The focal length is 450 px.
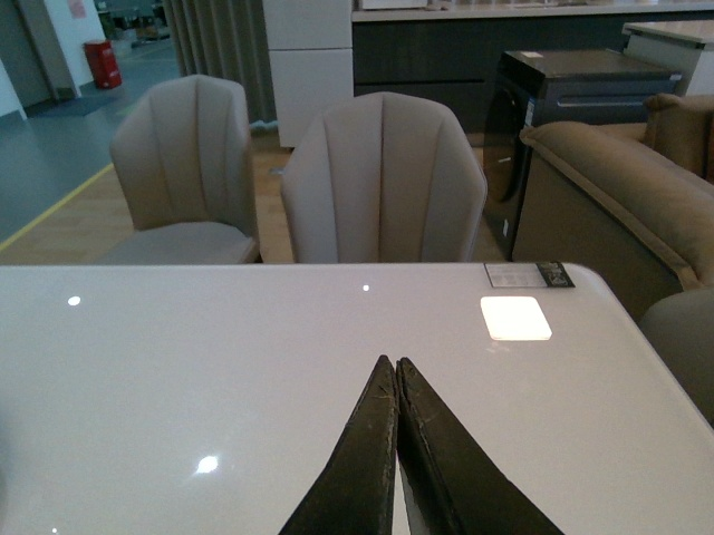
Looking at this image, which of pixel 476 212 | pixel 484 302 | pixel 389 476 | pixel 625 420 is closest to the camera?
pixel 389 476

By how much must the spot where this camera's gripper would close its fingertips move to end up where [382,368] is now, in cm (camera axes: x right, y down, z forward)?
(-0.3, -0.3, -0.8)

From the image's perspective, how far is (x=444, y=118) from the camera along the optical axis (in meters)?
0.972

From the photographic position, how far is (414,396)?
84mm

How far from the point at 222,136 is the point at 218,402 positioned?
2.994ft

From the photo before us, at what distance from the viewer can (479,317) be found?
68.4 cm

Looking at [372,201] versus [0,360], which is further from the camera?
[372,201]

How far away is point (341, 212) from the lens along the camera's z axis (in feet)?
3.377

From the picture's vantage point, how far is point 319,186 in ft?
3.241

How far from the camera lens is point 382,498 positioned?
0.204ft

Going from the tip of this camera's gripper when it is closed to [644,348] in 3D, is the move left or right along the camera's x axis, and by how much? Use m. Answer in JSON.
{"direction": "right", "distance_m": 0.395}

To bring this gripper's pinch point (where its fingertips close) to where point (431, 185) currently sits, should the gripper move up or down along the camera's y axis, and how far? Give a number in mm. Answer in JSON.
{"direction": "up", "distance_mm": 218}

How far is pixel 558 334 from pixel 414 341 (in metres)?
0.212

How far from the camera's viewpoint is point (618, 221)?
1.201m

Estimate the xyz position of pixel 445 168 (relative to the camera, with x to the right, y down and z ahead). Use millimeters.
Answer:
(193, -228, 971)

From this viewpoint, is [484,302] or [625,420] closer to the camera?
[625,420]

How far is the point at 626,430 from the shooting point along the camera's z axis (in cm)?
50.8

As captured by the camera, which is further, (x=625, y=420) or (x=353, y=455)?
(x=625, y=420)

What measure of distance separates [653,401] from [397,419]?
0.595m

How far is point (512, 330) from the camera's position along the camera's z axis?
0.657 metres

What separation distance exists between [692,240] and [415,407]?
115.2 centimetres

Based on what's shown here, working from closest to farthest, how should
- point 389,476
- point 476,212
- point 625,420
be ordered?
point 389,476 → point 625,420 → point 476,212

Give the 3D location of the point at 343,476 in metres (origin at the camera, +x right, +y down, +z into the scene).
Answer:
(-0.002, 0.030, 0.066)

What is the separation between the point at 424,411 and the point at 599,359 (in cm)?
62.1

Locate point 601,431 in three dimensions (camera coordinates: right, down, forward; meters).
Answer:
(0.282, 0.184, 0.508)

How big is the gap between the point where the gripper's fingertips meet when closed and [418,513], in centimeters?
3.1

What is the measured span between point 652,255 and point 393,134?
70.2 centimetres
